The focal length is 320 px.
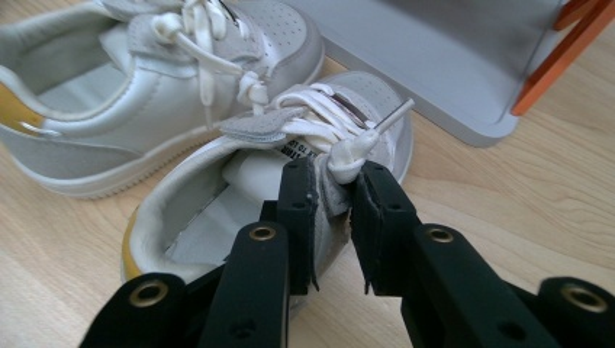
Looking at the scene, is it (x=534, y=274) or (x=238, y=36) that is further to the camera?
(x=534, y=274)

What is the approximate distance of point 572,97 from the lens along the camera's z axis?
23.0 centimetres

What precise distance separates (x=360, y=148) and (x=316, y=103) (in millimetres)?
25

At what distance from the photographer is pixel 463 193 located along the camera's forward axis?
18.3cm

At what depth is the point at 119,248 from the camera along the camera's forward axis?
14.5 centimetres

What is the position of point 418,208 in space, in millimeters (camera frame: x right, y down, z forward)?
(62, 19, 175)

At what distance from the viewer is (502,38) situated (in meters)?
0.232

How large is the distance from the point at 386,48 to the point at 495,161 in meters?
0.101

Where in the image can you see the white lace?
(348, 155)

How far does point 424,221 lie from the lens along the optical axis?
17.2cm

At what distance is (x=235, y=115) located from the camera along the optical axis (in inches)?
6.09

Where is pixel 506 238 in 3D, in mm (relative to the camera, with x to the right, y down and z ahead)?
(112, 36, 175)

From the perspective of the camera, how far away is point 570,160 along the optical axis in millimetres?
206

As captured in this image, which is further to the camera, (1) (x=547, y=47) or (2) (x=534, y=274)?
(1) (x=547, y=47)

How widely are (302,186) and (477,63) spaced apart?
0.195 meters

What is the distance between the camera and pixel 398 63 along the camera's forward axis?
208mm

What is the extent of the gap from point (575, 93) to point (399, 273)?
249 millimetres

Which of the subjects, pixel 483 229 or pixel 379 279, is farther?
pixel 483 229
